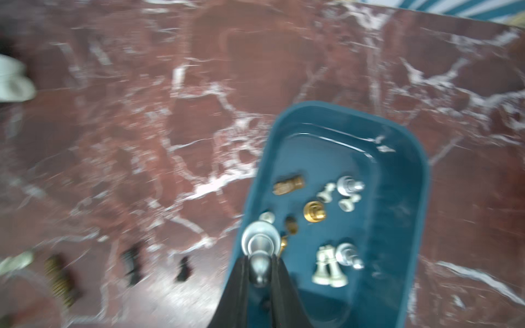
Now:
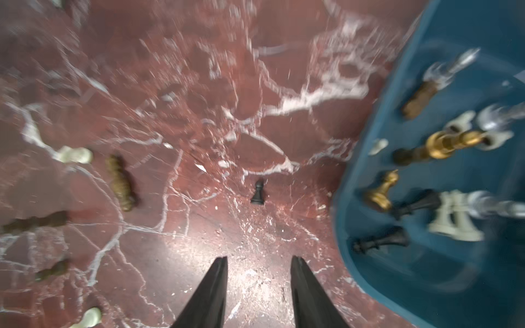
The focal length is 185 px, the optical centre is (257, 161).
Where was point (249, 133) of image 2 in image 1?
[171, 218]
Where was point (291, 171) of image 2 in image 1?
[208, 246]
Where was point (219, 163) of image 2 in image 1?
[148, 248]
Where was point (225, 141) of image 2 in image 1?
[152, 227]
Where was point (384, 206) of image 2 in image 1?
hidden
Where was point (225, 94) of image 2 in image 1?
[149, 186]
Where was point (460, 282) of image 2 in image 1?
[340, 318]
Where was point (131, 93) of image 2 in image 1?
[67, 195]
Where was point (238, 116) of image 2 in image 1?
[162, 204]
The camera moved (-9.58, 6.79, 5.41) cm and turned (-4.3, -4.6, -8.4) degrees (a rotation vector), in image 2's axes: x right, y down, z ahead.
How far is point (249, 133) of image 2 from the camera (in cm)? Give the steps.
In image 1: (171, 218)
Lens distortion: small
Without the rotation = (171, 218) rotated by (4.3, 4.6, 8.4) degrees = (184, 190)
Shift in x = 184 - 249 = -65 px
Pixels from centre = 184 - 257 = -73 px
Depth = (focal length * move right - pixels from centre * move ahead) / shift = (185 * (-9.58) - (-73) * 5.41) / (-65) = (-1772.3 - (-394.93)) / (-65) = -1377.37 / (-65) = 21.2 cm
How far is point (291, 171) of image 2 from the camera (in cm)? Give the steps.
In image 1: (208, 246)
Lens distortion: small, but non-square pixels can throw off triangulation
Depth ~ 20.5 cm
